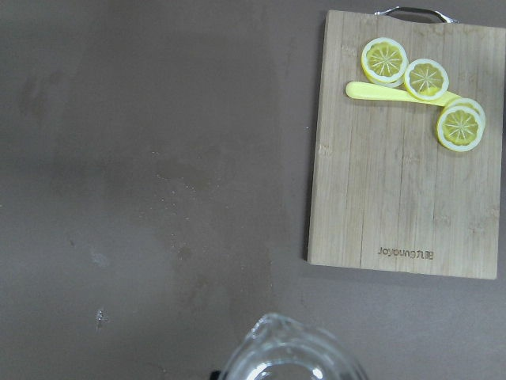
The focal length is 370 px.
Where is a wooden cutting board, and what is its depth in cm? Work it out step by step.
Pixel: (403, 203)
Edges: (400, 271), (421, 24)
Size in pixels = √((421 − 400)² + (271 − 24)²) = 248 px
Real size ≈ 32.0 cm
Depth = focal length × real size / size in pixels = 370 × 32.0 / 248 = 47.7 cm
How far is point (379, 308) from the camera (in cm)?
46.6
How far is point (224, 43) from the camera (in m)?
0.483
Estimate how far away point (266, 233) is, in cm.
46.7
